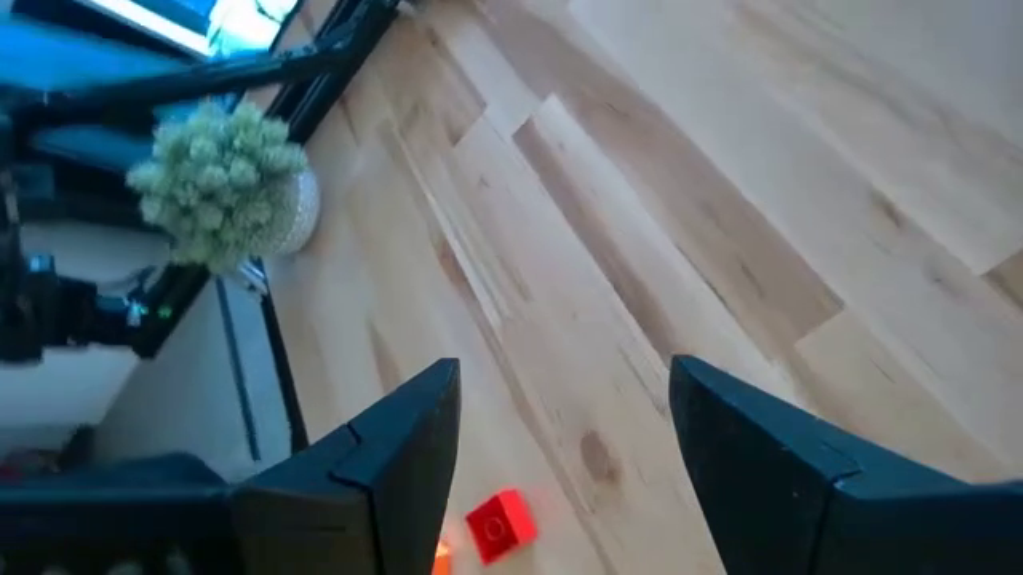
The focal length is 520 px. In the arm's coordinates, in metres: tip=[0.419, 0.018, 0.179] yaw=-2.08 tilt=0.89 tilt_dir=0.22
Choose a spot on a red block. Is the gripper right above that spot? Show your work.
Red block: at (502, 526)
Spot straight below the gripper: (786, 405)
Gap right in the picture ~ -0.155 m
Gap up in the picture ~ -0.067 m
Picture right, in the arm's axes = (cos(yaw), sin(yaw)) = (cos(-2.08), sin(-2.08)) = (-0.487, -0.873)
Picture up, in the arm's axes = (-sin(yaw), cos(yaw)) = (0.873, -0.487)
Move = gap right * picture right + gap up * picture up = -0.155 * (-0.487, -0.873) + (-0.067) * (0.873, -0.487) = (0.017, 0.168) m
Goal = tip + move = (0.419, 0.018) + (0.017, 0.168) = (0.436, 0.186) m
Length of the move = sqrt(0.017**2 + 0.168**2) = 0.169 m
Lined up (within 0.02 m)? 0.169 >= 0.02, so no
